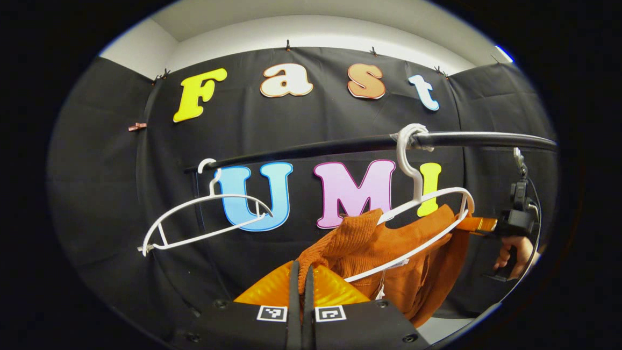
Give me the depth of the black rail at (334, 145). Use inches.
7.8
Range to the surface at (441, 122), in inches?
30.0
I'd like the distance from the camera to the surface at (322, 216). Use inches.
27.1
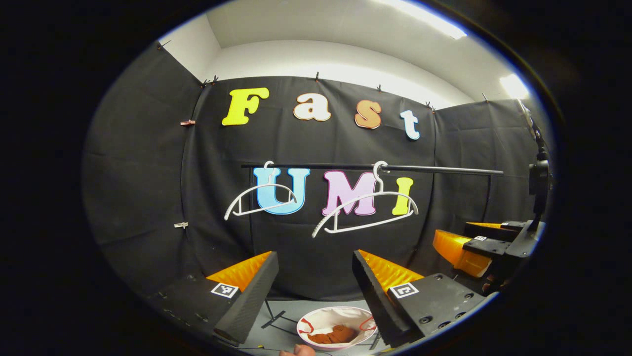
Give me the depth of the surface at (348, 181). Use inches.
37.9
Range to the surface at (357, 290), in inches?
38.1
I'd like the distance from the camera to the surface at (450, 178). Use inches.
35.4
